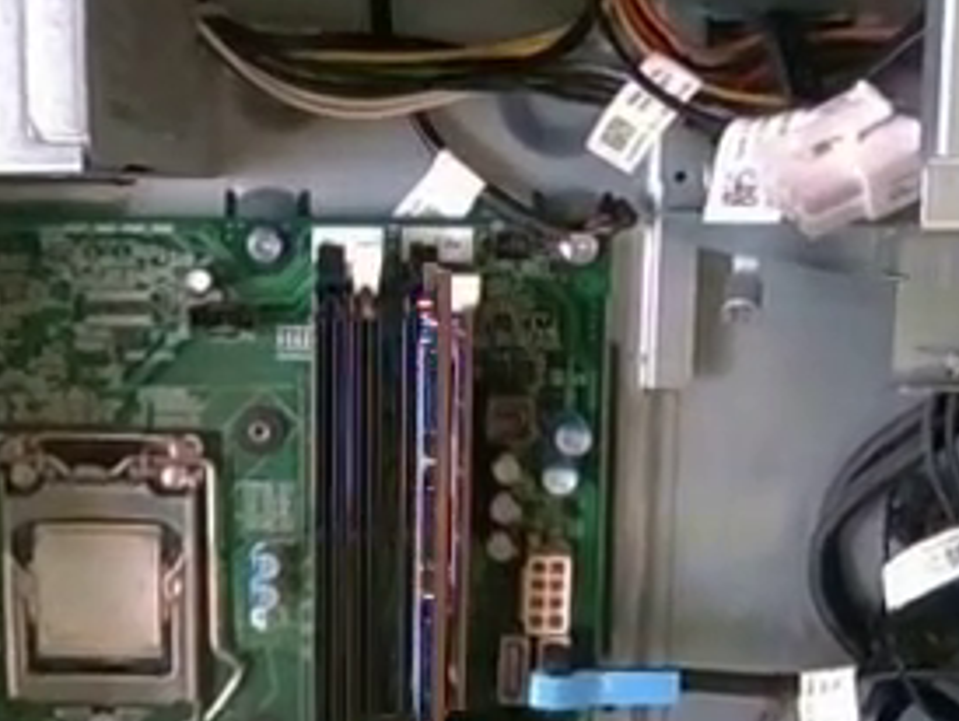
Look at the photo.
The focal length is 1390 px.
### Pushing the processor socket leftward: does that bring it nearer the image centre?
No

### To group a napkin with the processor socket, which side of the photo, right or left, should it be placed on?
Left

